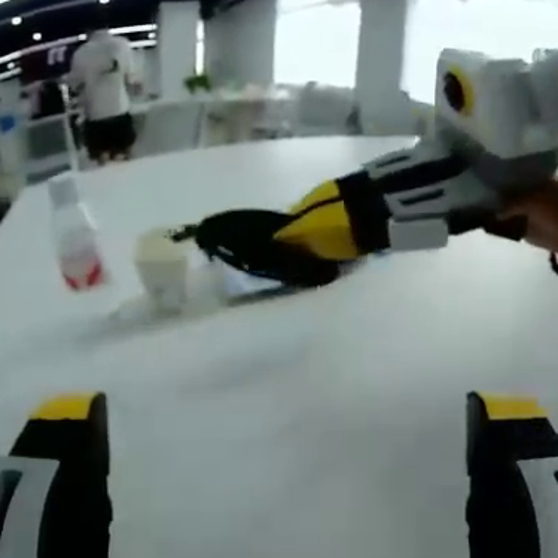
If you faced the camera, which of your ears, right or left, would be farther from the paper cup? left
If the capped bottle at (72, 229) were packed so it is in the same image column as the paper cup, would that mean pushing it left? no
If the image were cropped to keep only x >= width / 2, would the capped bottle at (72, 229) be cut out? yes
